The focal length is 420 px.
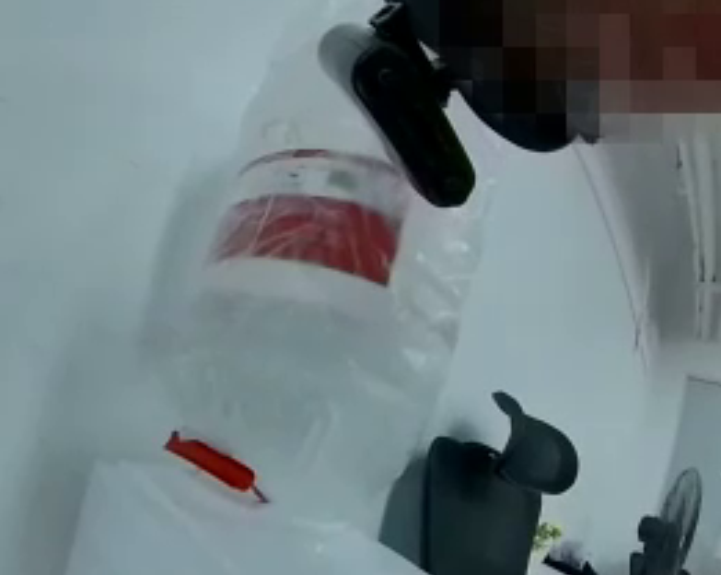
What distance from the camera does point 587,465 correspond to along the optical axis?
1532 millimetres

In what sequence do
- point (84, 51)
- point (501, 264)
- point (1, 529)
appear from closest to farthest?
1. point (1, 529)
2. point (84, 51)
3. point (501, 264)

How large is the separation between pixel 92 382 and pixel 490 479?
2.179ft

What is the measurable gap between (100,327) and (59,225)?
0.103 m

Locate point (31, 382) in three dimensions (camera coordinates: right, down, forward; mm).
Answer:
(-277, 67, 278)

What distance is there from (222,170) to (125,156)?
0.365 ft

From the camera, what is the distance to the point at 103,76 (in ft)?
1.249

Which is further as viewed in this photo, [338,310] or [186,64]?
[186,64]

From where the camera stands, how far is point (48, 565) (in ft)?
0.816

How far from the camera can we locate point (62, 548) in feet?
0.861

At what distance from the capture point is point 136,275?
368 mm

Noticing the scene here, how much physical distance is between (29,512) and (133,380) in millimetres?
165

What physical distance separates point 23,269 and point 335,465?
31.1cm

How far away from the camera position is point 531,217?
3.756ft

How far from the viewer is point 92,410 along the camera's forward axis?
1.024 ft

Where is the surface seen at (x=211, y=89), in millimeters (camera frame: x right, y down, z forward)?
(-152, -235, 470)

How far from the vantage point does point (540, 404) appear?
3.660 ft

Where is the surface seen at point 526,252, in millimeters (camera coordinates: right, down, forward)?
(399, -93, 1091)

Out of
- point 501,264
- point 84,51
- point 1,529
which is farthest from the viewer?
point 501,264

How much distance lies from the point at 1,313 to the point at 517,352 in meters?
1.005

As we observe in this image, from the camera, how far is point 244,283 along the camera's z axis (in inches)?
10.85

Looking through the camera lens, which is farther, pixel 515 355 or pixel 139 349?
pixel 515 355
